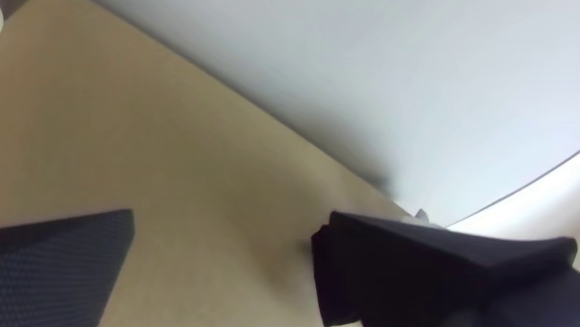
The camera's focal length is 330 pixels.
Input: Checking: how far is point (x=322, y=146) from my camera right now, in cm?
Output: About 93.5 centimetres.
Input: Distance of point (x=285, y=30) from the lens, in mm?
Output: About 655 millimetres.
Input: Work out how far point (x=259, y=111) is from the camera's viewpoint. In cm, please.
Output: About 66.6 centimetres.
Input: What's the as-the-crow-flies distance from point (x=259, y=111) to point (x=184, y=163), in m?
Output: About 0.238 metres.
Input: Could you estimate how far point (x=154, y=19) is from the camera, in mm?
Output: About 626 millimetres.
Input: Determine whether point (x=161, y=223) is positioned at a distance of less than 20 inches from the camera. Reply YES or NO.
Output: YES.
